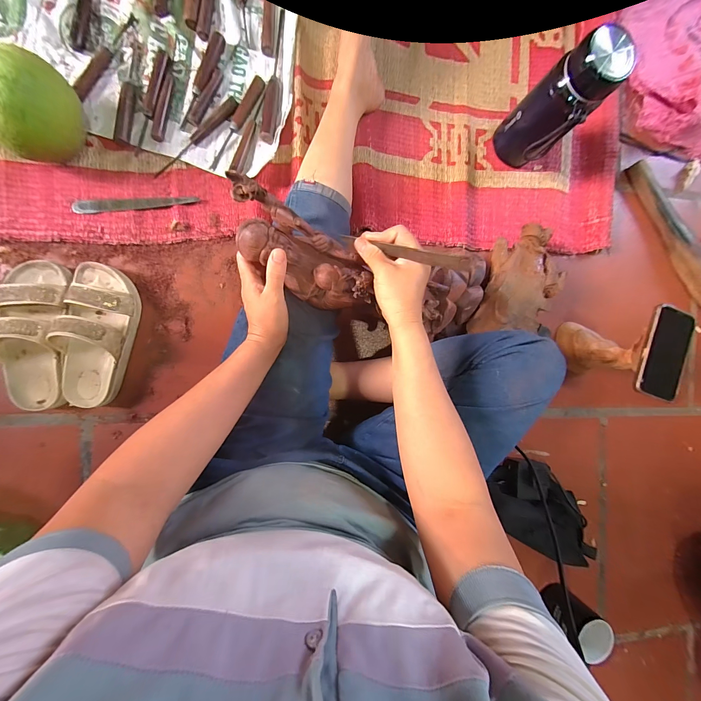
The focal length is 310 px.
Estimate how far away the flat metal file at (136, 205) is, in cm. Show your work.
Edge pixels: (71, 208), (201, 201)
Real span ≈ 22.3 cm
Apparent span = √((201 - 71)² + (208 - 201)²) = 130 px
Distance from the camera = focal length × real span / apparent span = 310 × 22.3 / 130 = 53.2 cm
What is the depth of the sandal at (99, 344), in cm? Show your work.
Edge pixels: (110, 267), (71, 406)
Real span ≈ 23.0 cm
Apparent span = √((110 - 71)² + (406 - 267)²) = 144 px
Distance from the camera = focal length × real span / apparent span = 310 × 23.0 / 144 = 49.5 cm
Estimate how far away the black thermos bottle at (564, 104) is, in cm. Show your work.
Edge pixels: (500, 160), (629, 33)
Real span ≈ 31.8 cm
Apparent span = √((629 - 500)² + (160 - 33)²) = 181 px
Distance from the camera = focal length × real span / apparent span = 310 × 31.8 / 181 = 54.5 cm
